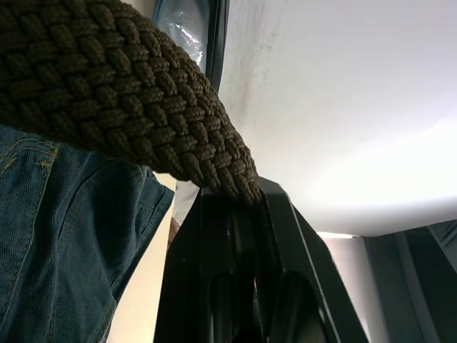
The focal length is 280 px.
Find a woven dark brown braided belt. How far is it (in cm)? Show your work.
Position in the image: (94, 80)
Opposite edges: (111, 156), (153, 25)
Apparent span = sqrt((153 - 111)^2 + (156 - 25)^2) = 138 px
Real span ≈ 3.3 cm
Depth = focal length * real span / apparent span = 280 * 3.3 / 138 = 6.7 cm
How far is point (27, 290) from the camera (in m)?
0.181
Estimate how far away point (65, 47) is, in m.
0.060
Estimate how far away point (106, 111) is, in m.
0.063
